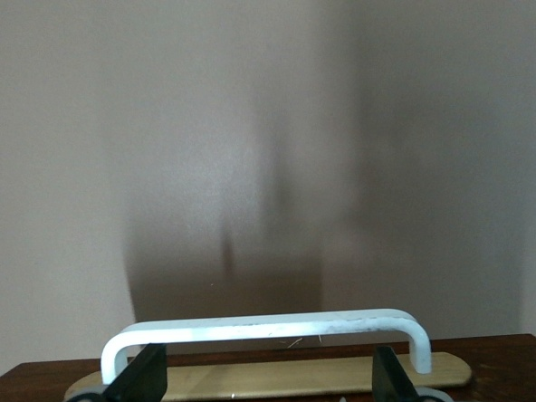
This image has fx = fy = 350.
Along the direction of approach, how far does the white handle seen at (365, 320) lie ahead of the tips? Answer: 2.1cm
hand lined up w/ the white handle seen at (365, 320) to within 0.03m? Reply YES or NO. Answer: NO
